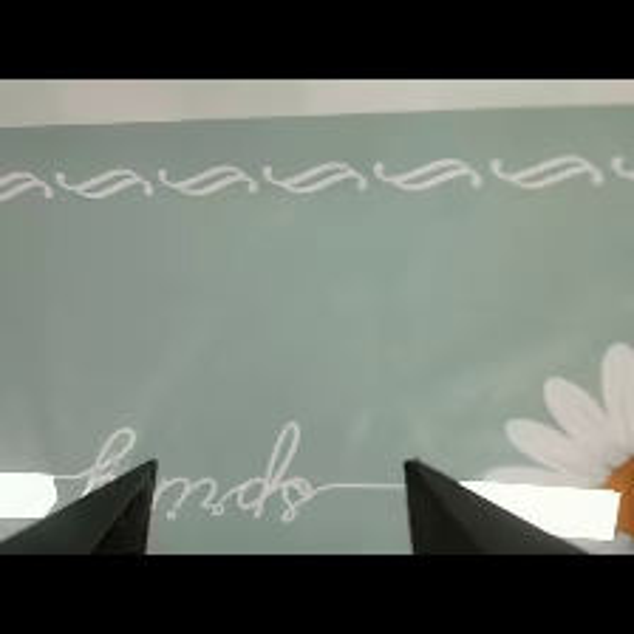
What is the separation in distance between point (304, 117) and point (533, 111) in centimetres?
7.5

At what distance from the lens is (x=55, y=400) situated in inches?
10.76

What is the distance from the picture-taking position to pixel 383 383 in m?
0.254

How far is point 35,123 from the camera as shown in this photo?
0.757 ft

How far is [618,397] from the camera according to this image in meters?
0.246

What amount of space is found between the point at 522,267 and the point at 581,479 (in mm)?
93

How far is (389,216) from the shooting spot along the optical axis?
0.755ft

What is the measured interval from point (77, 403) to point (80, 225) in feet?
0.249

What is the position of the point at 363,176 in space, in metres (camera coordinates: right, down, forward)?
(0.031, -0.061, 0.226)

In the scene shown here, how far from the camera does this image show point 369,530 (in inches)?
10.98

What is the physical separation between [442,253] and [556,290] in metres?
0.043

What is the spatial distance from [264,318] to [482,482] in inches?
4.40

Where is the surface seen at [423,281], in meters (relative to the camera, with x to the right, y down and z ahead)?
(0.054, -0.026, 0.237)

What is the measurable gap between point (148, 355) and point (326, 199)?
9.3cm

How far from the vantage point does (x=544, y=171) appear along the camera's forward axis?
0.219 meters

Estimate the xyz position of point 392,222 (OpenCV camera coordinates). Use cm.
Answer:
(4.2, -4.6, 23.1)

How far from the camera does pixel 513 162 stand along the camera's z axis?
219 millimetres

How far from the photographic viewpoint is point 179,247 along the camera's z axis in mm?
242
